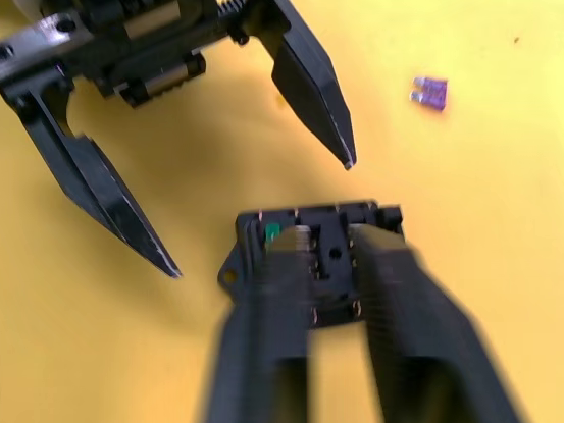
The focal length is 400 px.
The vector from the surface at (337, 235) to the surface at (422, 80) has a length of 11.0 centimetres.
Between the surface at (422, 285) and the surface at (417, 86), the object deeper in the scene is the surface at (417, 86).
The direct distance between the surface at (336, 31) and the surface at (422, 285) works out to 17.3 centimetres.
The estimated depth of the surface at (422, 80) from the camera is 20.7 centimetres.
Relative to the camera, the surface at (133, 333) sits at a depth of 14.8 centimetres.
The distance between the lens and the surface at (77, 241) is 15.3 centimetres.
